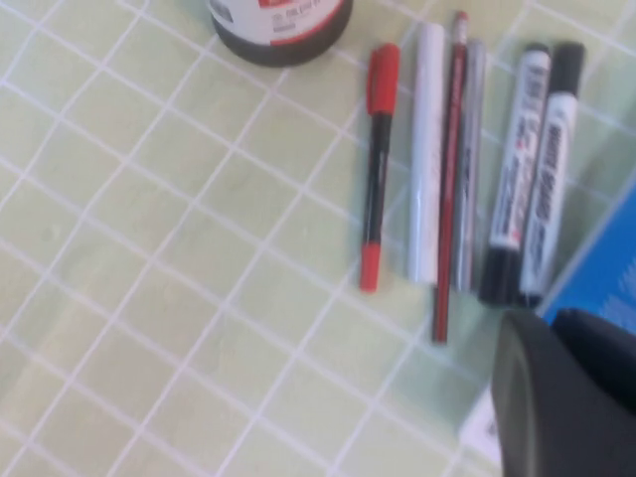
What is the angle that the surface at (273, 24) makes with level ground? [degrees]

88°

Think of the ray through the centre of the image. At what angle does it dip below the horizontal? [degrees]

79°

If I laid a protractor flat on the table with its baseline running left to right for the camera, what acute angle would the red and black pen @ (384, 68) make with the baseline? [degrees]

84°

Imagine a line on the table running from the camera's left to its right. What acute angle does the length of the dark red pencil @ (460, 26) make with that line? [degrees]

85°

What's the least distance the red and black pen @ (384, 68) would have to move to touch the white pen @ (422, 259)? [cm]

1cm

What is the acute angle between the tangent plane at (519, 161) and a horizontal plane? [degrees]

35°

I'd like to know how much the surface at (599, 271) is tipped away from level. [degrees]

0°

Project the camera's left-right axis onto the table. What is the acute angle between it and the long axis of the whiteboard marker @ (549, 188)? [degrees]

79°

